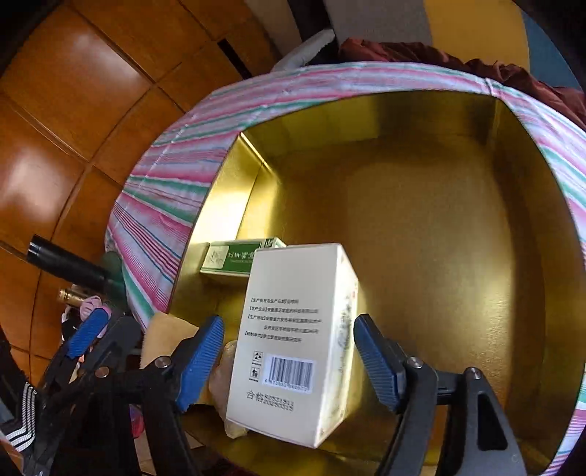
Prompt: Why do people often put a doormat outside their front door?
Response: It lets people wipe dirt off their shoes before coming inside.

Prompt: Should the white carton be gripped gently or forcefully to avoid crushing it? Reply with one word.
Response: Gently

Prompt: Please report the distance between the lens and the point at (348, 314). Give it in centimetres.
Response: About 11.0 cm from the camera.

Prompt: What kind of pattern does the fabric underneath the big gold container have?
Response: Colourful stripes

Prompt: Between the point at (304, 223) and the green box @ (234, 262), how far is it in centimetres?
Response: Looks like 6.8 cm.

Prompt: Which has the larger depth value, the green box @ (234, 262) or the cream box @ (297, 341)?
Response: That's the green box.

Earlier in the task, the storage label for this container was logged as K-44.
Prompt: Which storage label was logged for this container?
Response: K-44

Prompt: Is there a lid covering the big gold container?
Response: No, it's open

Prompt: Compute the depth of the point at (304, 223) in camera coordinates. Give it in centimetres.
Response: Somewhere near 19.2 cm.

